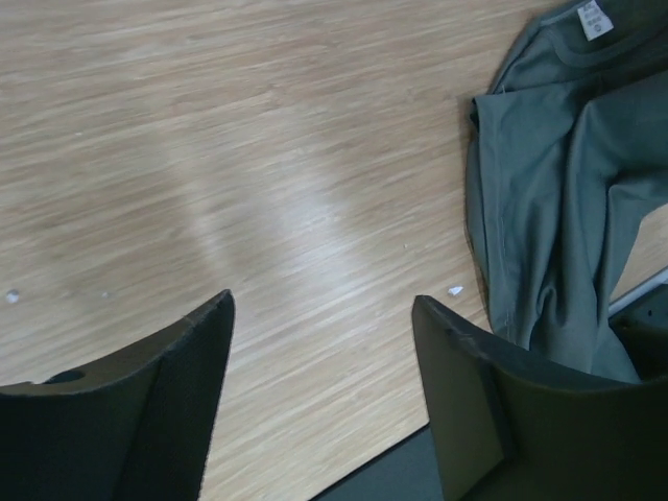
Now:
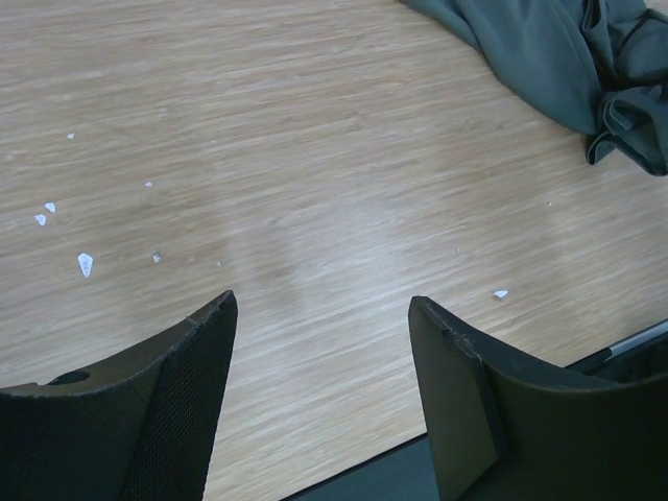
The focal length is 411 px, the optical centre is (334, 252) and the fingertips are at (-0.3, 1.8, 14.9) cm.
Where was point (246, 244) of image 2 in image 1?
[140, 265]
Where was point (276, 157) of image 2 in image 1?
[170, 149]
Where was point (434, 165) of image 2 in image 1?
[374, 146]
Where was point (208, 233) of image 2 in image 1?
[84, 257]
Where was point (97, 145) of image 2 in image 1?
out of view
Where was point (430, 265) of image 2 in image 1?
[376, 267]
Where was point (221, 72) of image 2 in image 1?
[79, 36]
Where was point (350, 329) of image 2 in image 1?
[285, 352]
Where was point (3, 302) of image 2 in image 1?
out of view
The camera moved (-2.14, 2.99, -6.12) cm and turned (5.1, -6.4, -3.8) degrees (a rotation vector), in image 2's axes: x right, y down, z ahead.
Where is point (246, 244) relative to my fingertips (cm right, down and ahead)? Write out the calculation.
Match in image 1: (140, 265)
Lens distortion: small
With the camera's turn undone = (140, 265) rotated by (-5.1, 6.4, 3.8) degrees = (191, 289)
Disparity in x = 191 - 246 = -55 px
Pixels from centre = 191 - 334 = -143 px
Depth = (focal length × move right - pixels from centre × move ahead) / disparity = (411 × (-2.14) - (-143) × (-6.12)) / (-55) = (-879.54 - 875.16) / (-55) = -1754.7 / (-55) = 31.9 cm
Right of the camera = (x - centre x) × depth / focal length = (246 - 334) × 31.9 / 411 = -6.8 cm
Down from the camera = (y - centre y) × depth / focal length = (244 - 252) × 31.9 / 411 = -0.6 cm
From the fingertips = (right, down, depth) - fingertips = (-6.8, -0.6, 31.9) - (-0.3, 1.8, 14.9) = (-6.5, -2.4, 17.0) cm
Between the fingers? no
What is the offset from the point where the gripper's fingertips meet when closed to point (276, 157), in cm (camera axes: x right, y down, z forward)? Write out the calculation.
Match in image 1: (170, 149)
Lens distortion: small
With the camera's turn undone = (170, 149) rotated by (-5.1, 6.4, 3.8) degrees = (229, 182)
Disparity in x = 229 - 276 = -47 px
Pixels from centre = 229 - 334 = -105 px
Depth = (focal length × move right - pixels from centre × move ahead) / disparity = (411 × (-2.14) - (-105) × (-6.12)) / (-47) = (-879.54 - 642.6) / (-47) = -1522.14 / (-47) = 32.4 cm
Right of the camera = (x - centre x) × depth / focal length = (276 - 334) × 32.4 / 411 = -4.6 cm
Down from the camera = (y - centre y) × depth / focal length = (157 - 252) × 32.4 / 411 = -7.5 cm
From the fingertips = (right, down, depth) - fingertips = (-4.6, -7.5, 32.4) - (-0.3, 1.8, 14.9) = (-4.3, -9.3, 17.5) cm
Between the fingers? no
